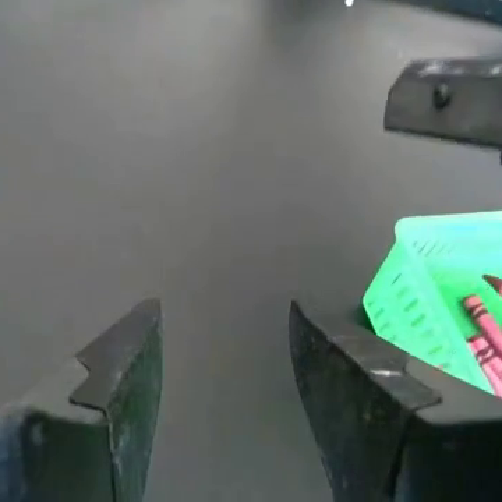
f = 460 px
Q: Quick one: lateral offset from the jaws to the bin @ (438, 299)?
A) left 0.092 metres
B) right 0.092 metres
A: B
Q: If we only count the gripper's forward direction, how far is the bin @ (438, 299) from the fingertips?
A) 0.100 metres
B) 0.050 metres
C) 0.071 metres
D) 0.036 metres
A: C
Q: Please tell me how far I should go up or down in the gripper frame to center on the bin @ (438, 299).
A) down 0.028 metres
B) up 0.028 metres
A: A
